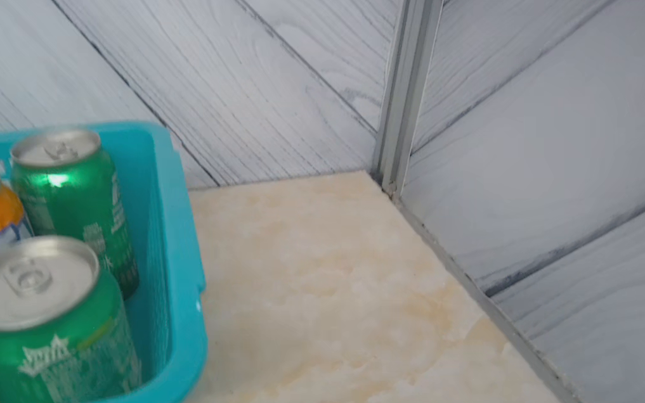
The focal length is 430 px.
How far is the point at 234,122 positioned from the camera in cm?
45.1

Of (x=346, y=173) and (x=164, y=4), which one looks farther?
(x=346, y=173)

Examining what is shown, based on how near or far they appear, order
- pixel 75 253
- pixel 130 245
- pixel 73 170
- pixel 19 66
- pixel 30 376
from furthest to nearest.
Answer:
pixel 19 66, pixel 130 245, pixel 73 170, pixel 75 253, pixel 30 376

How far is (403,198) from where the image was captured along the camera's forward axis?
498 mm

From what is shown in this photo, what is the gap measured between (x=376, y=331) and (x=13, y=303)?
23.1 cm

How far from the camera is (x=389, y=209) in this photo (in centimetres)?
44.7

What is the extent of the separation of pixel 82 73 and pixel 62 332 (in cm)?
31.6

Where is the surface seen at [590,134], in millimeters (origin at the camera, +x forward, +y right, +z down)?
(341, 180, -38)

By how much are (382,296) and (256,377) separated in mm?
122

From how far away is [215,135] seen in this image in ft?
1.48

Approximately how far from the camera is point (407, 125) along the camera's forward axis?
0.49 meters

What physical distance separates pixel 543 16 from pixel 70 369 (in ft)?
1.27

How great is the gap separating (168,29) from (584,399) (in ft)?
1.43

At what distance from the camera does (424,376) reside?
0.910 feet

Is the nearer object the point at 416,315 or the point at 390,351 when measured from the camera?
the point at 390,351

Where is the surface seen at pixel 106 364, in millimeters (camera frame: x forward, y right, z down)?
(158, -89, 63)

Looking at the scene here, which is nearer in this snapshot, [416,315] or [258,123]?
[416,315]

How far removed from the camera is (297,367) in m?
0.27

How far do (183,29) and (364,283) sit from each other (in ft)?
0.88

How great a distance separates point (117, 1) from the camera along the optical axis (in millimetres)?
375

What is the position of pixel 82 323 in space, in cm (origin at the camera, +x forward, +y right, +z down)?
(14.6, -9.2, 4.3)

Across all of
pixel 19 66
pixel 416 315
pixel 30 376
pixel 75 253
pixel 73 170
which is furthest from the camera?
pixel 19 66

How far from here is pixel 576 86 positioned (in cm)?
35.1
